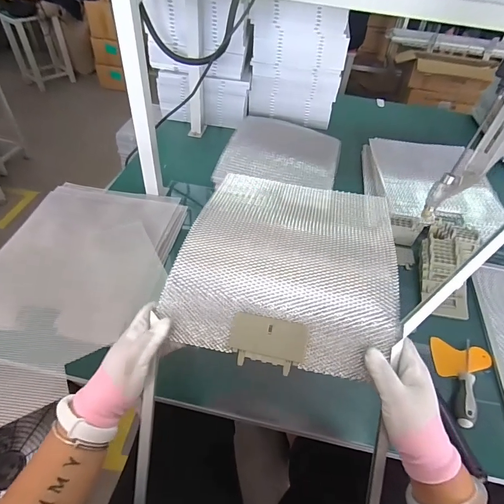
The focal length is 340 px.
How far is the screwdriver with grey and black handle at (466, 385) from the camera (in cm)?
55.2
